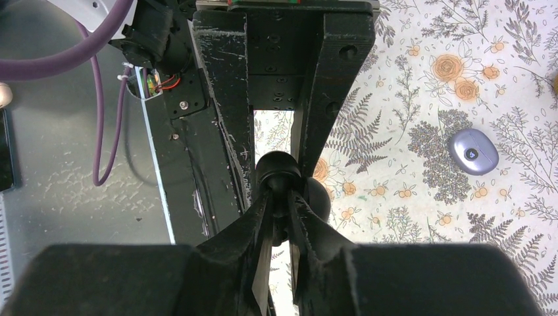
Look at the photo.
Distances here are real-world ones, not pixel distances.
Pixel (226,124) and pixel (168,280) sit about 4.8 inches from each other.
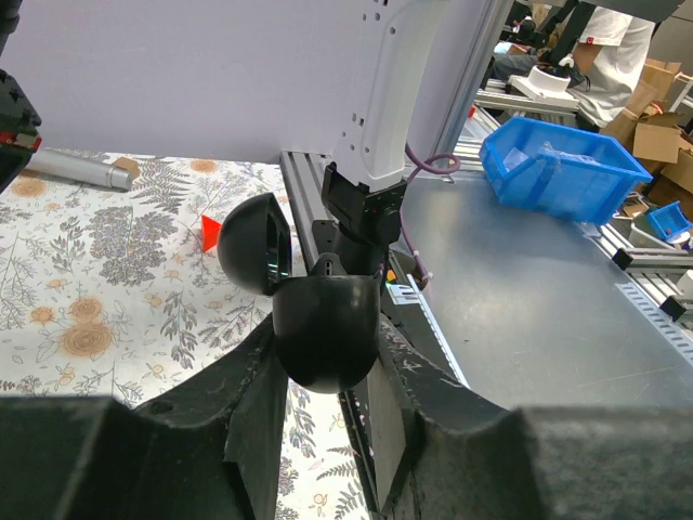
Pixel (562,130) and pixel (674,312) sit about 14.6 inches from each other.
